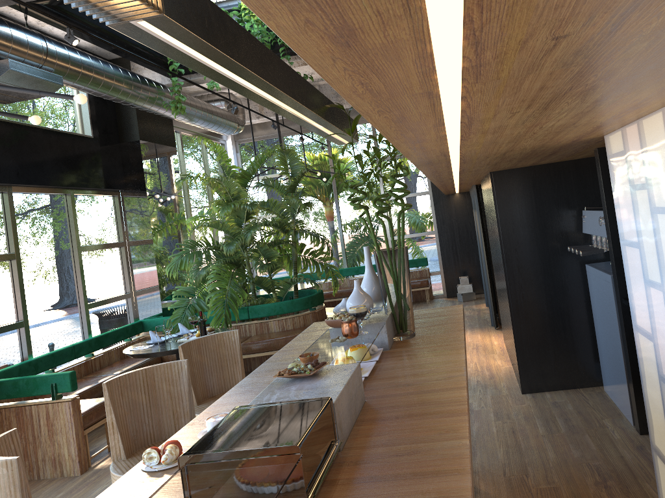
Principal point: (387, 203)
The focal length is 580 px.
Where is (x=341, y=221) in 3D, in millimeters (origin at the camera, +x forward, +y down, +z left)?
(11855, 381, 937)

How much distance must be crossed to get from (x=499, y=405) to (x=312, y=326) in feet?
6.34

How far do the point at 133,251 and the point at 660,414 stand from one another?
6.97 m

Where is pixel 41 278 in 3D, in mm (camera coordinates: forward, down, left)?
(6300, 827, 3782)

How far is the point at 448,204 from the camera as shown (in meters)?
11.4

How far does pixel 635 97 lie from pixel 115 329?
7051mm

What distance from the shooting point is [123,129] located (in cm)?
791

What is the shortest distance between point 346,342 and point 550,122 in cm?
134

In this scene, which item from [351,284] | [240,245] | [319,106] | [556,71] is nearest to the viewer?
[556,71]

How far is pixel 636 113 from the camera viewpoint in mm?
2348

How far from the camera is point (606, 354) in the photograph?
4692 millimetres

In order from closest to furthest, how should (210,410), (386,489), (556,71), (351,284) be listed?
(556,71)
(386,489)
(210,410)
(351,284)

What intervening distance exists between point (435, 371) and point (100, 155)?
6.42 metres

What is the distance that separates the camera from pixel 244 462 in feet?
4.69

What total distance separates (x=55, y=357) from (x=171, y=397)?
370cm

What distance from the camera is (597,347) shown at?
16.7 feet

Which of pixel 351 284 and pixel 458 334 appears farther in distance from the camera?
pixel 351 284

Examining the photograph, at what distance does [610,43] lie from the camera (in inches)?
44.4

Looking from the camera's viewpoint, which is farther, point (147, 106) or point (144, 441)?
point (147, 106)

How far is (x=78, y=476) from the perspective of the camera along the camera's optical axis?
4.73m

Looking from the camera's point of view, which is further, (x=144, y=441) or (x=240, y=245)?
(x=240, y=245)

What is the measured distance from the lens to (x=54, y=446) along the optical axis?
4.77m

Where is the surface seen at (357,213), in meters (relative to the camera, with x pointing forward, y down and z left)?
(11.82, 0.22, 0.61)
